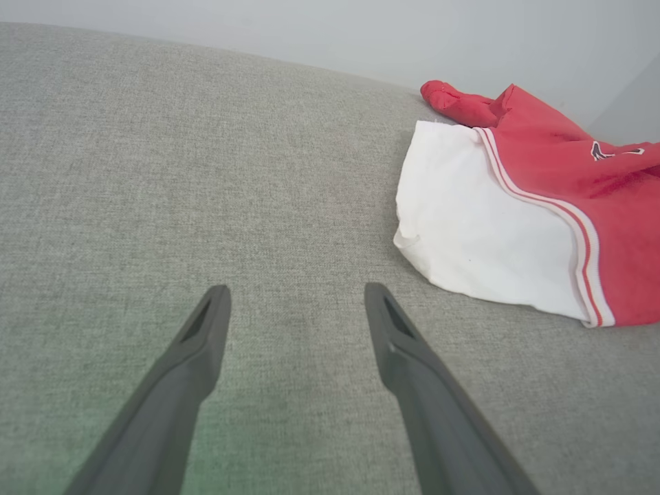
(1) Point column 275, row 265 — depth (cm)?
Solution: 16.1 cm.
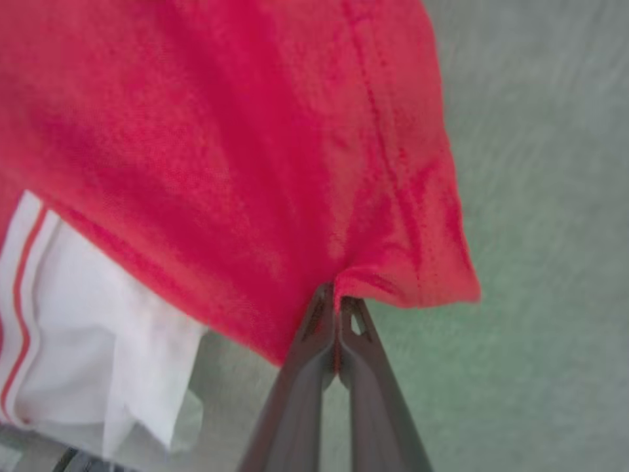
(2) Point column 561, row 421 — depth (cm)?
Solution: 12.4 cm.
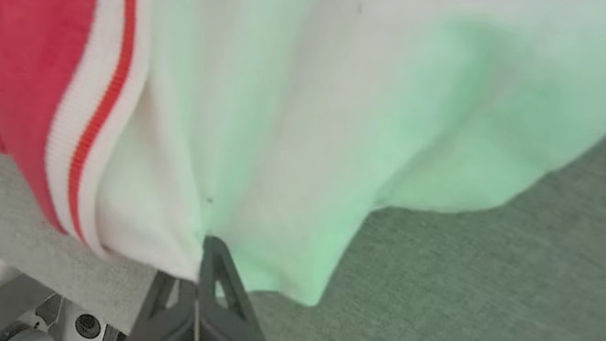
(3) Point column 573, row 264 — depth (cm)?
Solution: 11.7 cm.
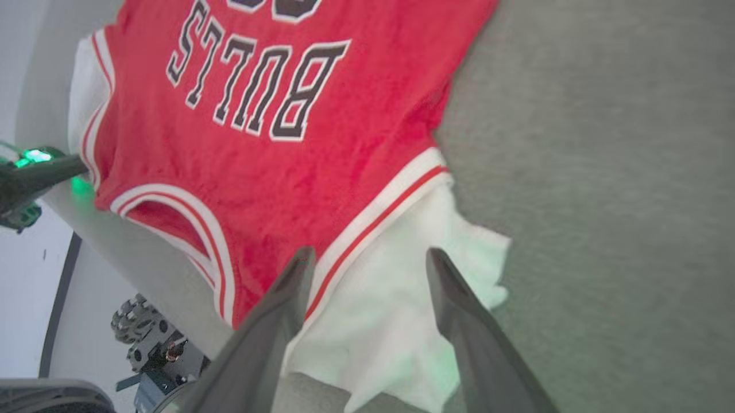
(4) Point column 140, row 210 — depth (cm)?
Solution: 22.8 cm.
